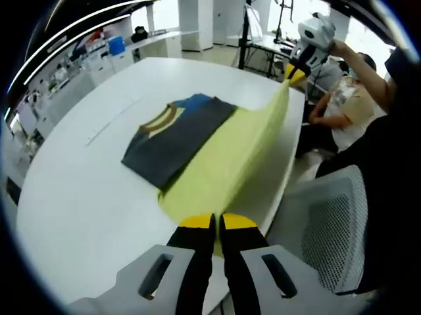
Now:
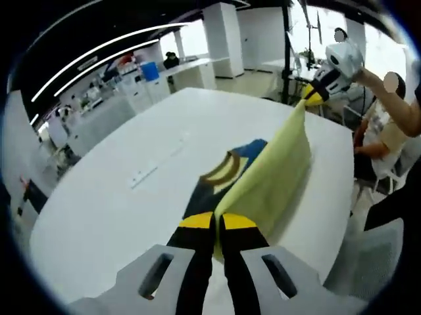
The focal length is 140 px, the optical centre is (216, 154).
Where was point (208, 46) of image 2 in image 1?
[180, 19]
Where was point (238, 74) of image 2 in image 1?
[206, 48]
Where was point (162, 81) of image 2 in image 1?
[128, 54]
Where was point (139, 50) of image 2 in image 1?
[108, 25]
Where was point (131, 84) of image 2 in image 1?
[96, 59]
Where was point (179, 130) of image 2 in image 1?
[131, 93]
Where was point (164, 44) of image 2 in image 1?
[135, 19]
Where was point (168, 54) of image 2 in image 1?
[137, 28]
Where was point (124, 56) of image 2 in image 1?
[93, 33]
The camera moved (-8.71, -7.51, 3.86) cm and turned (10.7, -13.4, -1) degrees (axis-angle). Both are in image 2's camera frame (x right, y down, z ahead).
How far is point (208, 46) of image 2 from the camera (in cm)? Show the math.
Same point in image 1: (180, 19)
Lens distortion: too large to triangulate
Estimated depth: about 350.0 cm
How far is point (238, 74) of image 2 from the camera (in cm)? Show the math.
Same point in image 1: (206, 48)
Lens distortion: too large to triangulate
Estimated depth: about 389.3 cm
